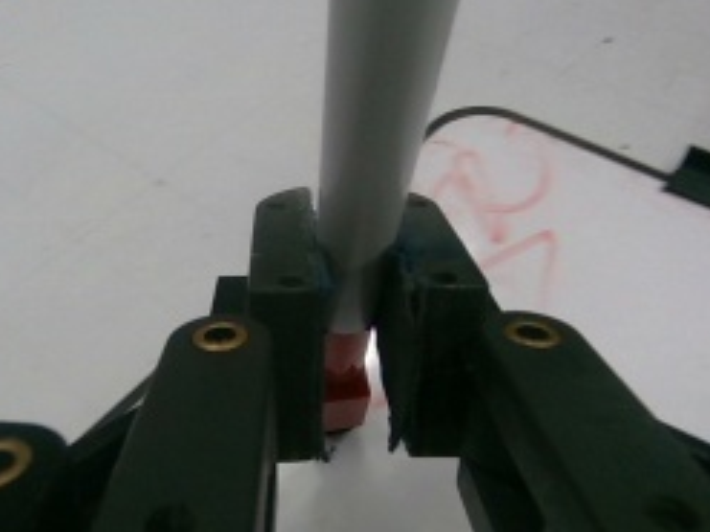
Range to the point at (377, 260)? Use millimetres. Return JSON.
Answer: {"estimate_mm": 89}
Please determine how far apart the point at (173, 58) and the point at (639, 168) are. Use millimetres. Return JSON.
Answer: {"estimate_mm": 161}
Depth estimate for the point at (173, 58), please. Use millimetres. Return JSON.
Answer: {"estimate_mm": 228}
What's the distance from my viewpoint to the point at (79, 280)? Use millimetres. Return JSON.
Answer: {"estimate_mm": 161}
